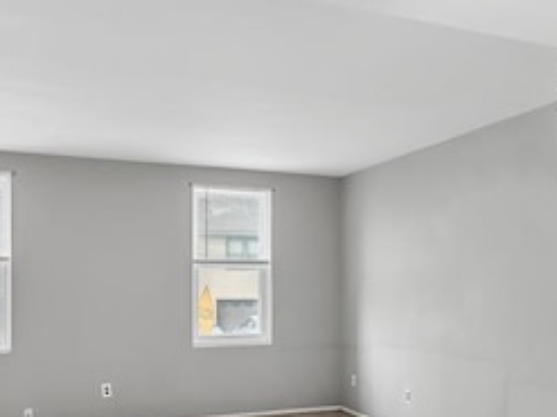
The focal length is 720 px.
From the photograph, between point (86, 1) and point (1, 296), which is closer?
point (86, 1)

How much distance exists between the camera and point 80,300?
21.9 feet

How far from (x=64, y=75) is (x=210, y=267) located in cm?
317

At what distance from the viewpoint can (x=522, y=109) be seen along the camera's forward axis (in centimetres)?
465

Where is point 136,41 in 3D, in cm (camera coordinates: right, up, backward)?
(-63, 75, -365)

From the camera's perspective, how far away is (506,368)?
15.4 ft

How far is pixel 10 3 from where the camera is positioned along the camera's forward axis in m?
3.26

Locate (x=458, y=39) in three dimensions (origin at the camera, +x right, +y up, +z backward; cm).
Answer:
(84, 77, -339)

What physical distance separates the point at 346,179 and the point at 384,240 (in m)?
1.11

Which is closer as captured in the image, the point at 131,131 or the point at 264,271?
the point at 131,131

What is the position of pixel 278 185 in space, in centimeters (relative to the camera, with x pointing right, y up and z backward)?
(3, 20, -737)

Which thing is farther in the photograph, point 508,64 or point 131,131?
point 131,131

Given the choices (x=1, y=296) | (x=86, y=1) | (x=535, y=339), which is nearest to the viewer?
(x=86, y=1)

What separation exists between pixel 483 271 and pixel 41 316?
3838mm

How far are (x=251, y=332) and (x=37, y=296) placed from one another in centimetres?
194

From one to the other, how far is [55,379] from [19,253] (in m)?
1.12

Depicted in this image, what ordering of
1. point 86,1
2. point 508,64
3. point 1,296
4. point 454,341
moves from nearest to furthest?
point 86,1 → point 508,64 → point 454,341 → point 1,296

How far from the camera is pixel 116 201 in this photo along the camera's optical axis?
22.5 feet

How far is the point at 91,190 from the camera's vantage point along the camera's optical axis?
6.80 m

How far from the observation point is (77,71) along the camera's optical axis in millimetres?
4165

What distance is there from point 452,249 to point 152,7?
3118mm

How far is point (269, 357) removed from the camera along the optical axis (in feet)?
23.5

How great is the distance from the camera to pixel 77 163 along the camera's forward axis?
680cm
